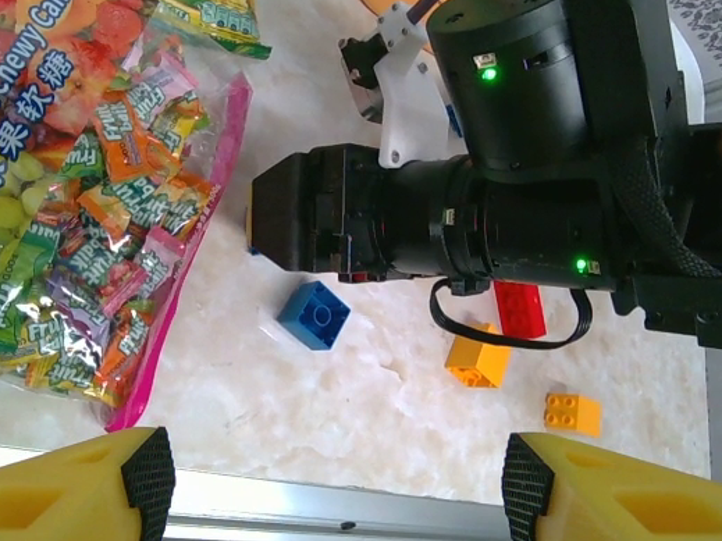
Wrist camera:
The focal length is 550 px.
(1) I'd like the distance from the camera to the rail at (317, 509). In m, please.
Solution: 0.347 m
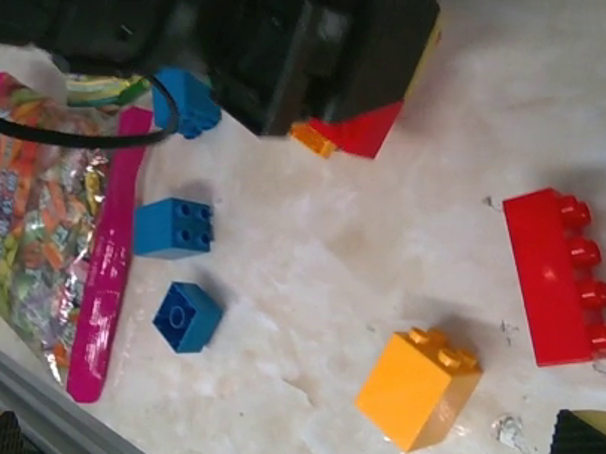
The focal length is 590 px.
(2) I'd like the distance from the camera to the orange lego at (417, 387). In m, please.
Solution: 0.240 m
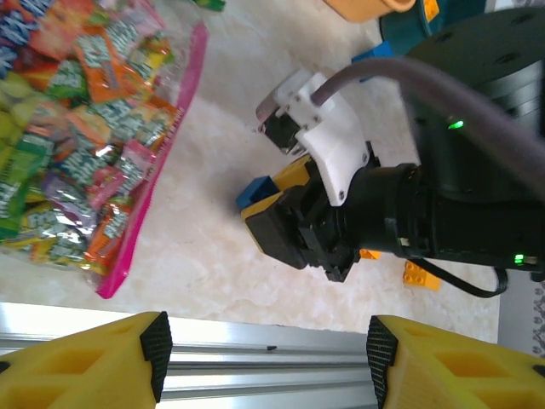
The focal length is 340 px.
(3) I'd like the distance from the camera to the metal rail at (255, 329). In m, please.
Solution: 0.313 m
